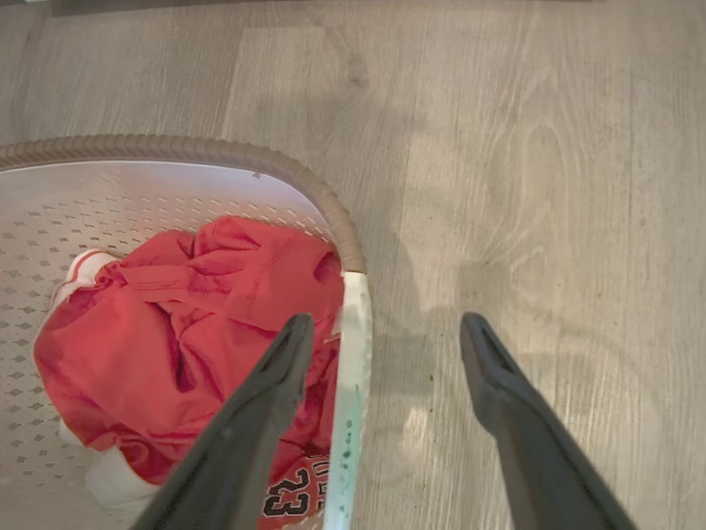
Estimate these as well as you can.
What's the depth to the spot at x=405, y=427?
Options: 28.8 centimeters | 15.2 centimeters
28.8 centimeters

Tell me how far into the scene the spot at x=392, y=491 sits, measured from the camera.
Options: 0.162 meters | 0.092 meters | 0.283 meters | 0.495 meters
0.283 meters

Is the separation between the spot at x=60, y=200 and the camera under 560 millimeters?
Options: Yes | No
Yes

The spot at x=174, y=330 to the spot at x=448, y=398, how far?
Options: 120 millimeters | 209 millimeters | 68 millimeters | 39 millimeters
209 millimeters

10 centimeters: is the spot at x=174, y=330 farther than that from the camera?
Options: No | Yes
Yes

